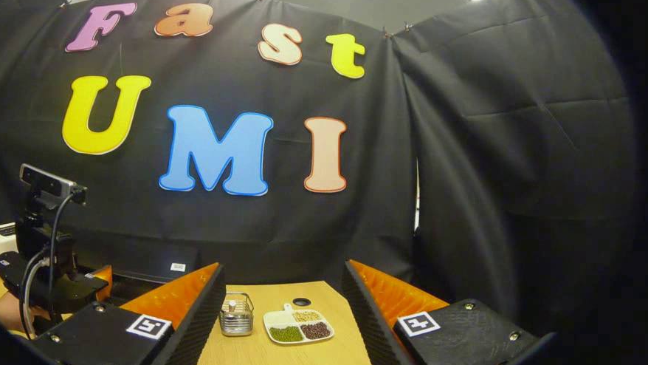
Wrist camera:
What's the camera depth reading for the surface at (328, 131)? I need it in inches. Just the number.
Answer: 31.6
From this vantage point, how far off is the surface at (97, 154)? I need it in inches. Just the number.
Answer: 18.6
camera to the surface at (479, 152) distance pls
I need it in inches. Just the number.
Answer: 28.5
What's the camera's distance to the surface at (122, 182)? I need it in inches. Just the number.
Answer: 20.6
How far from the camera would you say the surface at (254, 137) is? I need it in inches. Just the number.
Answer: 27.2
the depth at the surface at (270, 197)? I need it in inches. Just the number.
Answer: 28.0
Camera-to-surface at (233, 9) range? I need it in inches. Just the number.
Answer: 26.4
